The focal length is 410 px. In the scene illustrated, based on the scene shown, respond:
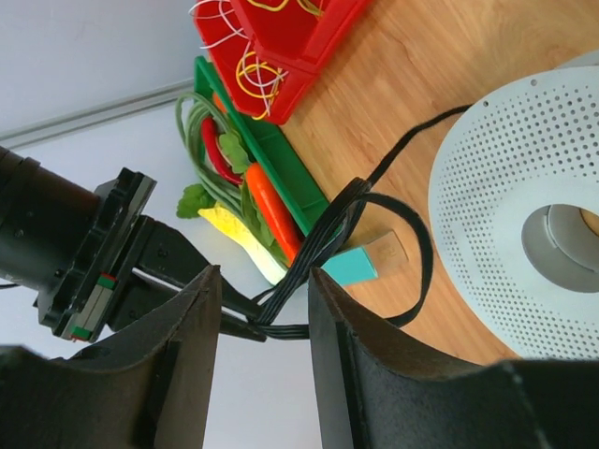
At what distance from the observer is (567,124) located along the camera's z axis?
0.703 ft

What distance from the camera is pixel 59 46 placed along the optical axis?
0.628 metres

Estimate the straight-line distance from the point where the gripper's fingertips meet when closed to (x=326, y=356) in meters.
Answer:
0.050

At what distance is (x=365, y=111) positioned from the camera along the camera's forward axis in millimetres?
440

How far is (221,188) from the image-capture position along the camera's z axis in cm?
70.6

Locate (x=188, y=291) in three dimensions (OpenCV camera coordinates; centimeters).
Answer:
(-3.2, 1.9, 11.3)

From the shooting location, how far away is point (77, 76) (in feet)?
2.276

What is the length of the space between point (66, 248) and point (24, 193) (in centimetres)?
3.0

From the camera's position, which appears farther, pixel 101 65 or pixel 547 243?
pixel 101 65

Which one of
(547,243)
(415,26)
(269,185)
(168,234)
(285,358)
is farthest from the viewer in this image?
(285,358)

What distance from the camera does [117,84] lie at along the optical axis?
0.759 metres

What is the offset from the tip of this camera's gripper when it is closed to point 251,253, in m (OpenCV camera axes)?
(-0.073, 0.032, 0.561)

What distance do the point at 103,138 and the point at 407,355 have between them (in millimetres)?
852

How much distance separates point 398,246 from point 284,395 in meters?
0.363

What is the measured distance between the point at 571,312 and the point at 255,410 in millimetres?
535

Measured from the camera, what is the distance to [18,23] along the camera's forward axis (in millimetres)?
565

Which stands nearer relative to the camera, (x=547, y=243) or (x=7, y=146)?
(x=547, y=243)

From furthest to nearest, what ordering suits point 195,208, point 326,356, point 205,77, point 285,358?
point 195,208
point 285,358
point 205,77
point 326,356

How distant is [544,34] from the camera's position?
0.882 ft

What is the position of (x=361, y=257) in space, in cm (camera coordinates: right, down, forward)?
(7.0, 3.8, 46.7)

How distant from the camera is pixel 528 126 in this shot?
231 mm

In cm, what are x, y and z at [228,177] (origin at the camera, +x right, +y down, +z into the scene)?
(-12.2, -8.1, 68.7)

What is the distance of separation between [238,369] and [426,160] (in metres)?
0.476

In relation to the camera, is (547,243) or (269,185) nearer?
(547,243)

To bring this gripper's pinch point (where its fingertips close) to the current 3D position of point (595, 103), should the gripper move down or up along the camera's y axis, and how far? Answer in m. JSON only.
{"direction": "up", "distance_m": 0.076}

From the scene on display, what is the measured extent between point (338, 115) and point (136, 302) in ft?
1.211

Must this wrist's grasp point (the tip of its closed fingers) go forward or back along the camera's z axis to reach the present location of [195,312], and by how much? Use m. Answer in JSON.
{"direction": "back", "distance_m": 0.052}
